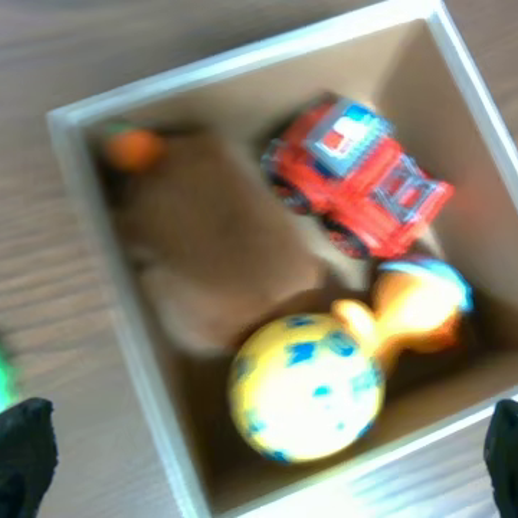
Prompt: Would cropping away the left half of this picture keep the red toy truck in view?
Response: Yes.

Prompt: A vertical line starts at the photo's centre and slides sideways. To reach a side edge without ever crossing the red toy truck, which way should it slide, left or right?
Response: Left.

